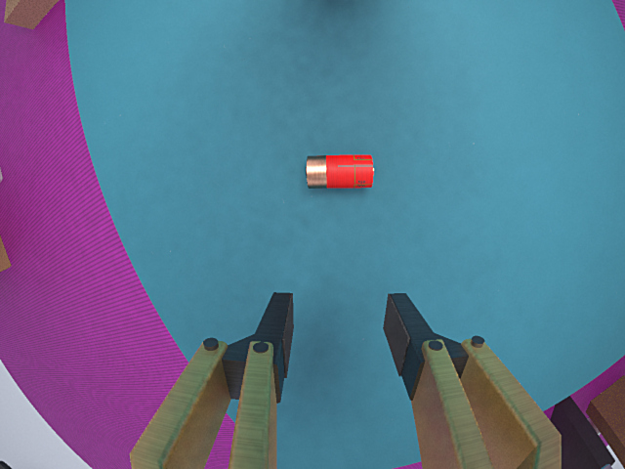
> Is the surface at (x=272, y=139) nearer the camera than the surface at (x=74, y=171), or is it the reverse?
Closer: the surface at (x=272, y=139)
> What's the distance to the surface at (x=417, y=200) from the camera position in inches?
The depth is 9.2 in.
> How far off is the surface at (x=536, y=288) from whoever took this picture in inches?
That's 9.7 in.
> Need depth of the battery at (x=339, y=171) from the camera. Use inches.
Around 8.1 in.
> Depth estimate for the surface at (x=586, y=213), please. Use inches.
Looks like 8.6 in.
> Checking: how far is the surface at (x=56, y=121) from my camera right now in inches?
It's 36.5 in away.
> What's the z-distance of the surface at (x=593, y=336) from the camera in inches?
Roughly 10.3 in.
